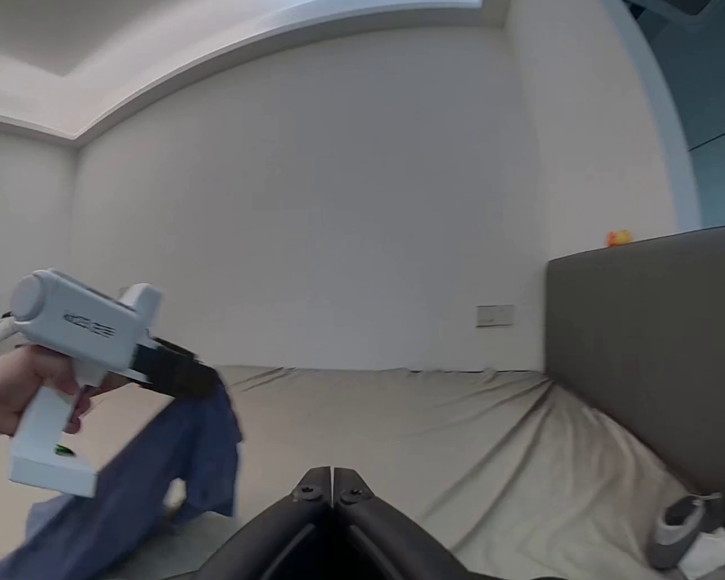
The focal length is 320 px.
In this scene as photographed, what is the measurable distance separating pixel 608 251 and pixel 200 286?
1846 mm

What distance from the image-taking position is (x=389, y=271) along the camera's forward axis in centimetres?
146.7

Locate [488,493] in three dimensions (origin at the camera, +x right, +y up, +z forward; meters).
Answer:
(0.249, -0.373, 0.492)

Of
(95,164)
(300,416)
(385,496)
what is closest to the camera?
(385,496)

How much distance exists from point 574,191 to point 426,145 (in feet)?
2.285

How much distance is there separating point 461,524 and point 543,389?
822 millimetres

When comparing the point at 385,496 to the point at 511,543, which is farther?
the point at 385,496

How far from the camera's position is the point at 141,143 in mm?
1719

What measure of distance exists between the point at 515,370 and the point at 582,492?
0.969m

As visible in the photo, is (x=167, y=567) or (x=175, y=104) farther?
(x=175, y=104)

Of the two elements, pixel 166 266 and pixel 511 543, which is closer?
pixel 511 543

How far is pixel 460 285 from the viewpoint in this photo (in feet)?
4.633

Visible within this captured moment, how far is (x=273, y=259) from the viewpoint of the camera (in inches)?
61.40

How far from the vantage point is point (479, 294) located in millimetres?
1398

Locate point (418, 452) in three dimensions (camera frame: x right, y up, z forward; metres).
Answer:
(0.140, -0.380, 0.685)

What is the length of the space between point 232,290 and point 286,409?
0.855 meters

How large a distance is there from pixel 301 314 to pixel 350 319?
0.816 feet

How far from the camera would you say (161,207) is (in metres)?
1.680

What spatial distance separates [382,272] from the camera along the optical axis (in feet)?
4.831

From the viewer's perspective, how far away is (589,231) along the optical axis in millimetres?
969

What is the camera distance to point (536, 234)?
1.344 m

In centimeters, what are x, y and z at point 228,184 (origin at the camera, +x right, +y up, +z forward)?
(-71.6, 60.1, 160.1)

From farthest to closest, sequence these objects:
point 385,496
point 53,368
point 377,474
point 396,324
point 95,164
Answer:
point 95,164 > point 396,324 > point 377,474 > point 385,496 > point 53,368
